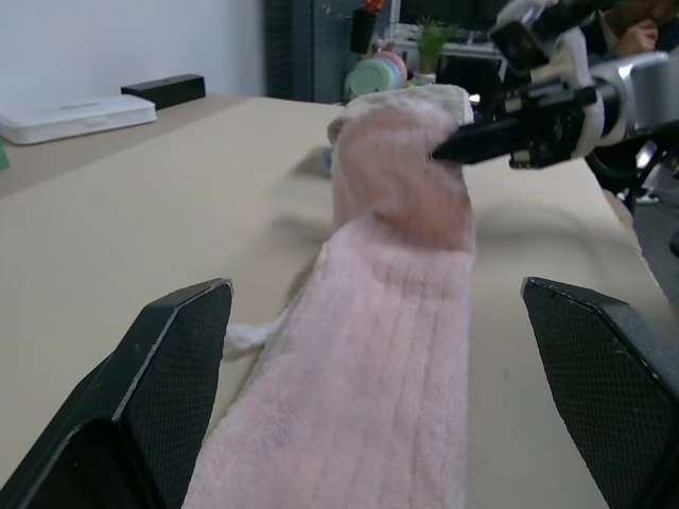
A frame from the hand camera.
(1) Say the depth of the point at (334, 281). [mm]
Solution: The camera is 275 mm from the point at (334, 281).
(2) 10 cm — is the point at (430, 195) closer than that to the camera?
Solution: no
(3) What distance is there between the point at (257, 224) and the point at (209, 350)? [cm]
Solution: Around 30 cm, point to point.
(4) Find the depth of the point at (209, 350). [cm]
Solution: Estimated at 9 cm.
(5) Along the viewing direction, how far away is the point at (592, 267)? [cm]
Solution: 34 cm, roughly.
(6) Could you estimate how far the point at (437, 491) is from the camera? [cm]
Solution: I'd estimate 17 cm.
